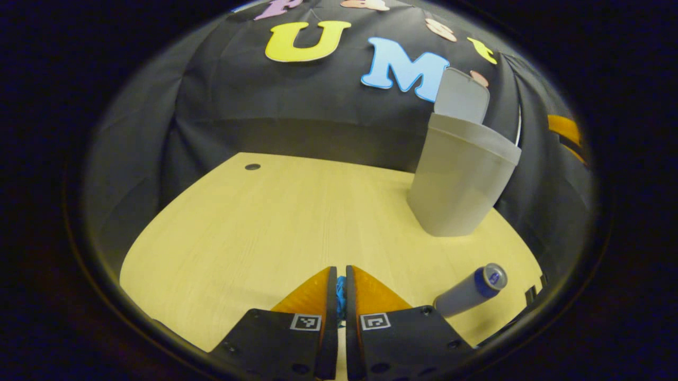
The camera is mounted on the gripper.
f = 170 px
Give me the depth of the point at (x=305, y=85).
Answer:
53.0 cm
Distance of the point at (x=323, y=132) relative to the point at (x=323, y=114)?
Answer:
8.9 cm
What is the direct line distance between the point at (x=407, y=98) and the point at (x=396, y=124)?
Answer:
14.3 cm
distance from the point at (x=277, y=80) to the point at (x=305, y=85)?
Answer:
12.2 cm
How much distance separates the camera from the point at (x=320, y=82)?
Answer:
52.6 cm
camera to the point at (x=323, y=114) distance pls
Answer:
60.6 cm
